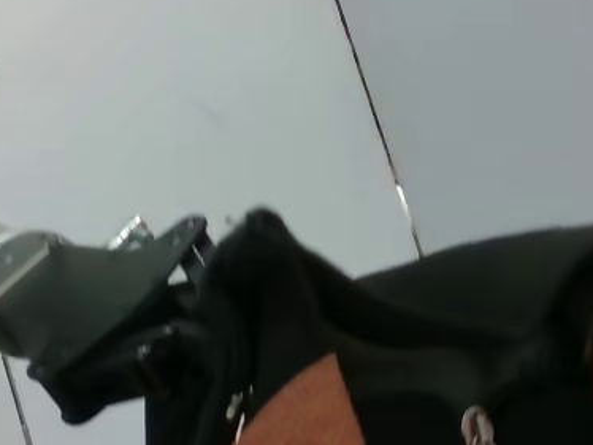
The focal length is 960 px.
**Question:** Need depth of the surface at (211, 181) from the camera.
**Answer:** About 88.4 cm.

**Question:** Please tell me the depth of the surface at (197, 173) as seen from the camera.
**Answer:** Somewhere near 88.0 cm.

**Question:** How far is the surface at (394, 111) from me, looking through this camera?
**Answer:** 92.0 cm from the camera.

